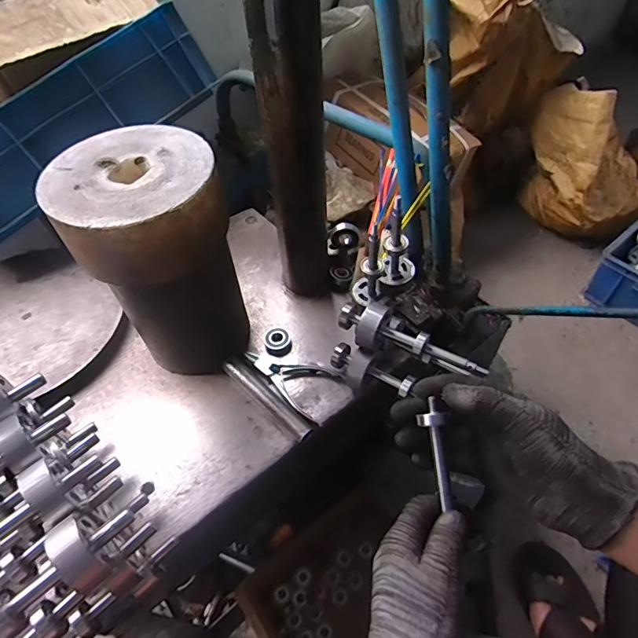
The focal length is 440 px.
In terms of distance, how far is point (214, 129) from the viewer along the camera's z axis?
2.861ft

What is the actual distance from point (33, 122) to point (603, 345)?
1.206m

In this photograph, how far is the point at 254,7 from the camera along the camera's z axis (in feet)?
1.178

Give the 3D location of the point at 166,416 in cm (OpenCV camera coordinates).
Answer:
(-17.9, 11.5, 51.8)

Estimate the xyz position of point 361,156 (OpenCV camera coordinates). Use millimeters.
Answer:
(105, -398, 1085)

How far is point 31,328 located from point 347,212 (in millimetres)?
523

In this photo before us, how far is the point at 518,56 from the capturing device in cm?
95.4

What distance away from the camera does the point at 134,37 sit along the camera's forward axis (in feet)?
1.952

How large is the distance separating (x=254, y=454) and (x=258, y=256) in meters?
0.315

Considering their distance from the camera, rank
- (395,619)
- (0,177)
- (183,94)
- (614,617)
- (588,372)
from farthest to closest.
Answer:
(588,372), (183,94), (0,177), (614,617), (395,619)

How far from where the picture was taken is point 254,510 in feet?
2.678

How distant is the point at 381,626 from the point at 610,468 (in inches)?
7.81

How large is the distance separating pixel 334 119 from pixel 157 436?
0.526m

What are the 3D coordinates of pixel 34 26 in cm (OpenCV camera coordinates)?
(-36.5, -37.5, 56.6)

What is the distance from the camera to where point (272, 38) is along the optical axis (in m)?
0.370

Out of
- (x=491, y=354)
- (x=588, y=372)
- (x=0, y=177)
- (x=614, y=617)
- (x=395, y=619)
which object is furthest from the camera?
(x=588, y=372)

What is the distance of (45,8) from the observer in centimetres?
57.8

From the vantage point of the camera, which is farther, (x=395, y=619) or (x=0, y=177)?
(x=0, y=177)

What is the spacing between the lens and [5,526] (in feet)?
1.072

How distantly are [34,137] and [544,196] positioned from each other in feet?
4.161

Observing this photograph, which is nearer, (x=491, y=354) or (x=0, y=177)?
(x=0, y=177)

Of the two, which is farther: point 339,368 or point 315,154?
point 339,368

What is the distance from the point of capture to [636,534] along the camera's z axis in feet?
1.021
